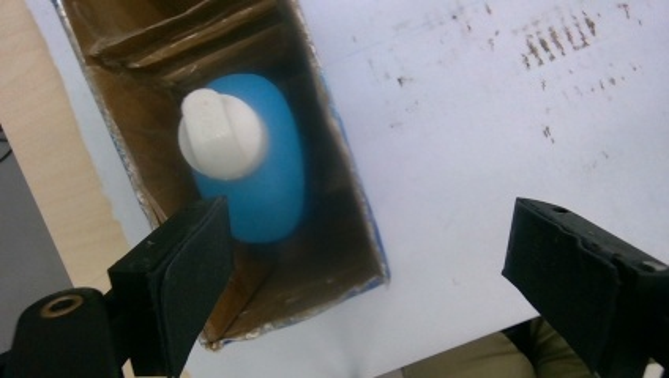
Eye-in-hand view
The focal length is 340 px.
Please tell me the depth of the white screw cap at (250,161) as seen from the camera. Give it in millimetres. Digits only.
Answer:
134
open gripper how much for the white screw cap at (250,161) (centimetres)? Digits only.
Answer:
3.3
